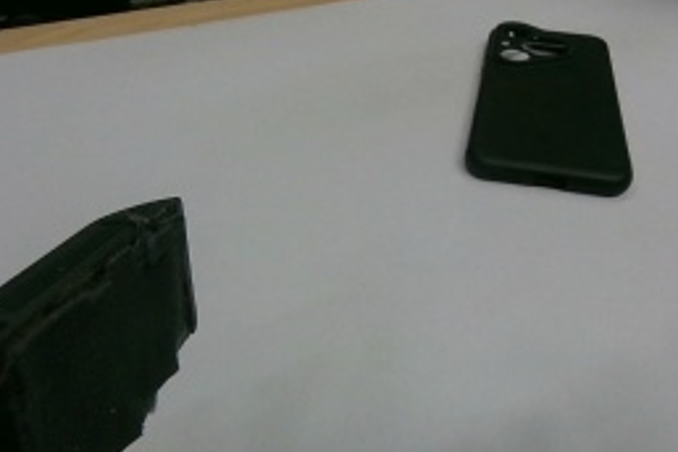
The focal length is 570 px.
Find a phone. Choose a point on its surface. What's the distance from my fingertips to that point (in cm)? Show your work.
Where the fingertips would meet: at (466, 241), depth ≈ 11.4 cm
Phone: at (547, 137), depth ≈ 27.9 cm
Ahead = object depth − fingertip depth = 27.9 − 11.4 = 16.5 cm
Right of the fingertips ≈ 5.4 cm
Down from the fingertips ≈ -3.9 cm
Total distance = √(ahead² + right² + down²) = √(16.5² + 5.4² + (-3.9)²) = 17.8 cm
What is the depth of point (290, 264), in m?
0.22
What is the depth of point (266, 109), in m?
0.31
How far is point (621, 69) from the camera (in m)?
0.36
